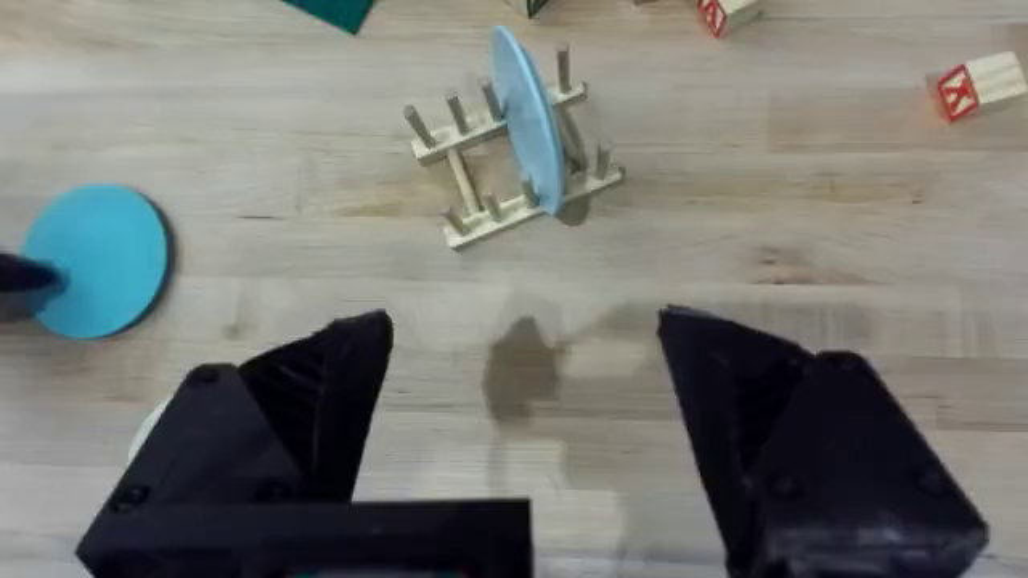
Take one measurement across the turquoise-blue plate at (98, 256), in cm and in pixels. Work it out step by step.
Physical span ≈ 11.7 cm
Edge pixels: (70, 338), (117, 185)
Span in pixels = √((117 − 70)² + (338 − 185)²) = 160 px
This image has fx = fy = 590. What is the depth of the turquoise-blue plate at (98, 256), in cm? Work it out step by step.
Distance = focal length × physical span / span in pixels = 590 × 11.7 / 160 = 43.1 cm
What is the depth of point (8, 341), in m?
0.435
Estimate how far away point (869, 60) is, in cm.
40.6
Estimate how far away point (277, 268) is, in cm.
42.4
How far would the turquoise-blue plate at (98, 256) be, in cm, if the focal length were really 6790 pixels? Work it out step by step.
Distance = focal length × physical span / span in pixels = 6790 × 11.7 / 160 = 496.5 cm
